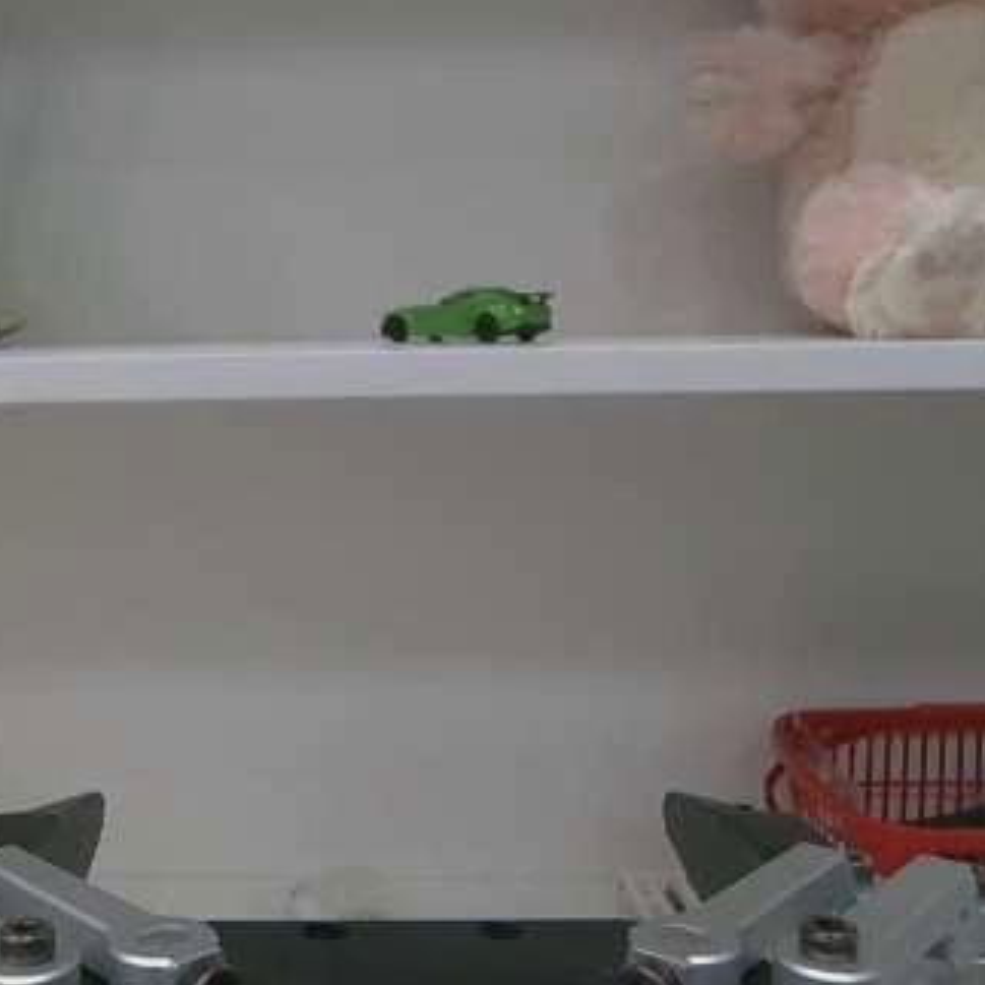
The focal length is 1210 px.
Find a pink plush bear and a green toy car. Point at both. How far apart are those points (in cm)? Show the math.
Pink plush bear: pixel (974, 53), depth ≈ 55.3 cm
Green toy car: pixel (471, 315), depth ≈ 53.5 cm
Offset across the image ≈ 26.8 cm
Depth offset = 55.3 − 53.5 = 1.8 cm
Total distance = √(offset across the image² + depth offset²) = √(26.8² + 1.8²) = 26.9 cm
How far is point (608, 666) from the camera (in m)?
0.737
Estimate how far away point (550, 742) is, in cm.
74.8
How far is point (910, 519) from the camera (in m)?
0.710
